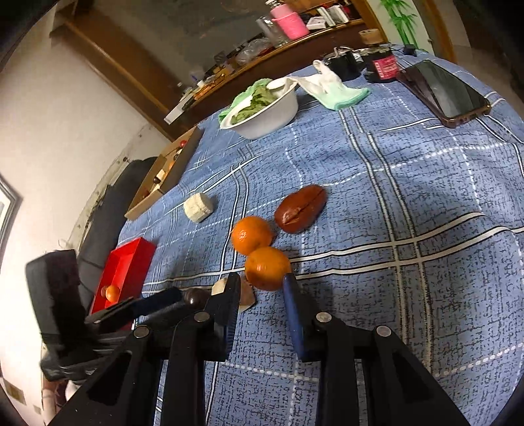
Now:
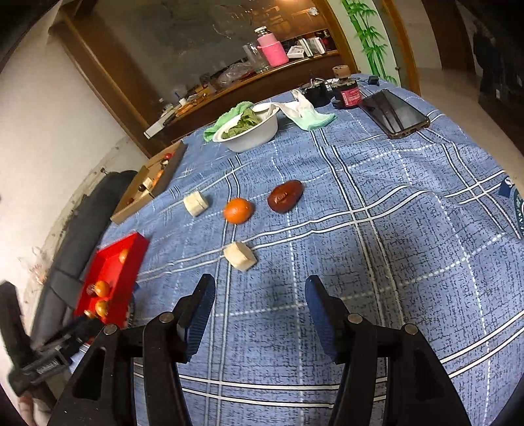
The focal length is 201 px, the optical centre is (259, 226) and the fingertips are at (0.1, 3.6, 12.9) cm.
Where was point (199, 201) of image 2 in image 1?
[200, 206]
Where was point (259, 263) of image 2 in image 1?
[259, 305]
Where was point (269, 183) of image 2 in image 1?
[284, 183]
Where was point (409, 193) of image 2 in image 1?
[482, 228]
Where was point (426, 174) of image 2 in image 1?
[498, 190]
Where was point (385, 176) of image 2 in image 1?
[443, 186]
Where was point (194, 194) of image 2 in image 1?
[195, 196]
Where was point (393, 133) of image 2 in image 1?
[447, 118]
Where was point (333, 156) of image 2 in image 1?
[370, 150]
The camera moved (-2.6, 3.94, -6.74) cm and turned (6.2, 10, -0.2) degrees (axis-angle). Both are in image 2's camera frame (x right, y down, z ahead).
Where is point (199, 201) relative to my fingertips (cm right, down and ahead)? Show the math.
Same point in image 1: (200, 206)
Lens distortion: small
Corrected for the turn = (200, 206) rotated by (-6.2, -10, 0.2) degrees = (160, 227)
Disparity in x = 160 - 199 = -39 px
Pixels from centre = 160 - 259 = -99 px
Depth = (focal length · move right - pixels from centre · move ahead) / disparity = (201 · (-2.6) - (-99) · (-6.74)) / (-39) = (-522.6 - 667.26) / (-39) = -1189.86 / (-39) = 30.5 cm
Right of the camera ≈ -9.3 cm
Down from the camera ≈ -3.8 cm
From the fingertips = (right, down, depth) - fingertips = (-9.3, -3.8, 30.5) - (0.1, 3.6, 12.9) = (-9.4, -7.4, 17.6) cm
Between the fingers? no
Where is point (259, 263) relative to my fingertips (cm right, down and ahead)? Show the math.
Same point in image 1: (259, 305)
Lens distortion: small
Corrected for the turn = (259, 305) rotated by (-6.2, -10, 0.2) degrees = (222, 333)
Disparity in y = 333 - 263 = 70 px
Pixels from centre = 333 - 226 = 107 px
Depth = (focal length · move down - pixels from centre · move ahead) / disparity = (201 · 3.94 - 107 · (-6.74)) / 70 = (791.94 - (-721.18)) / 70 = 1513.12 / 70 = 21.6 cm
Right of the camera = (x - centre x) · depth / focal length = (259 - 259) · 21.6 / 201 = 0.0 cm
Down from the camera = (y - centre y) · depth / focal length = (263 - 226) · 21.6 / 201 = 4.0 cm
From the fingertips = (right, down, depth) - fingertips = (0.0, 4.0, 21.6) - (0.1, 3.6, 12.9) = (-0.1, 0.4, 8.7) cm
Between the fingers? no
